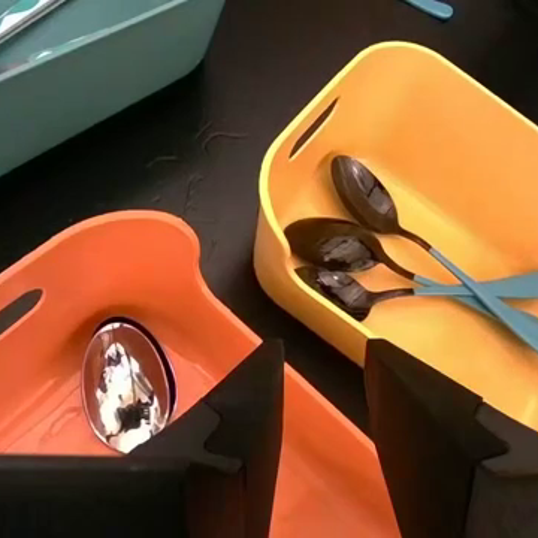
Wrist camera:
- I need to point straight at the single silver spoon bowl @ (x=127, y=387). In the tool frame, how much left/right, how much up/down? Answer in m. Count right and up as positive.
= -0.071, -0.055
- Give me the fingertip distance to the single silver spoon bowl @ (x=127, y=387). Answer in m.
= 0.116
